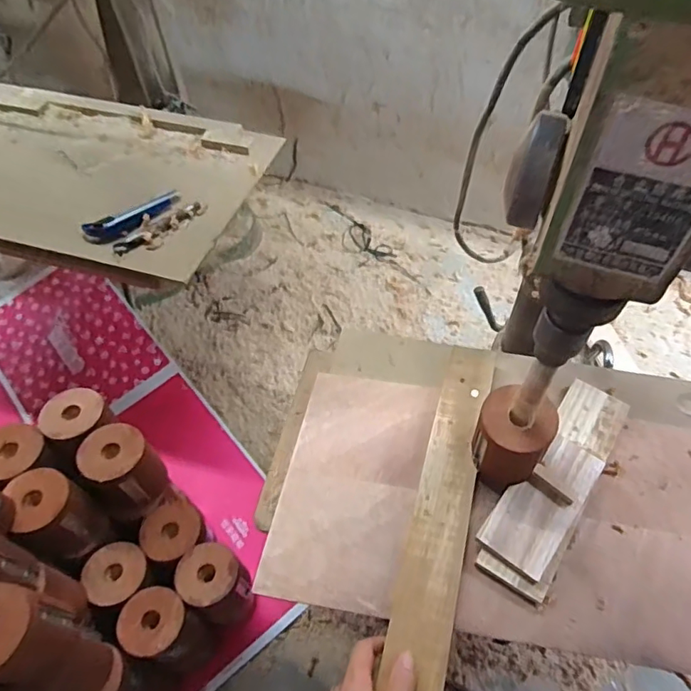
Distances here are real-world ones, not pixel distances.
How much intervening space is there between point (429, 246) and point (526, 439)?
84.8 cm

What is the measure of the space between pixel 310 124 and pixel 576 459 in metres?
1.04

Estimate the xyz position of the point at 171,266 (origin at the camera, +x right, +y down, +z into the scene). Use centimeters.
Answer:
(-25.1, -11.3, 80.0)

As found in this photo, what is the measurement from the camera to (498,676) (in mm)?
729

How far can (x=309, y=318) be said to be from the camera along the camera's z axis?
45.07 inches

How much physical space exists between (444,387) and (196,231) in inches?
18.09

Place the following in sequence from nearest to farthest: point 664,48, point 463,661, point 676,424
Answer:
point 664,48
point 676,424
point 463,661

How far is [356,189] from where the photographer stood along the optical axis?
138.3 cm

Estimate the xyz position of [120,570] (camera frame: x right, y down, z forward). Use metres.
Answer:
(-0.287, 0.291, 0.681)

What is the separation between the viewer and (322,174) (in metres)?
1.39

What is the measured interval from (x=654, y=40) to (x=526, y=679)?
2.692 ft

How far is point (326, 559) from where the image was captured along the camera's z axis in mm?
537

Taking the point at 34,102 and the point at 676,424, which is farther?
the point at 34,102

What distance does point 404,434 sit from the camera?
62.2 centimetres

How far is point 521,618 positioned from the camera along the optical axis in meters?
0.49

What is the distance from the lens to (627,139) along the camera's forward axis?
24.7 cm

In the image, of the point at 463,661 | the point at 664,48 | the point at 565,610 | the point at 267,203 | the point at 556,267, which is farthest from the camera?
the point at 267,203

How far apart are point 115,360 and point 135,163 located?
384 millimetres

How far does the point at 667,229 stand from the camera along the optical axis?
0.889 feet

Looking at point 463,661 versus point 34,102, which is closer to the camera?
point 463,661

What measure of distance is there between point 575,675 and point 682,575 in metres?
0.34

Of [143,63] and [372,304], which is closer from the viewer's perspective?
[143,63]

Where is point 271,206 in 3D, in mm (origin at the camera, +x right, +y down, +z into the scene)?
(-183, -352, 1377)
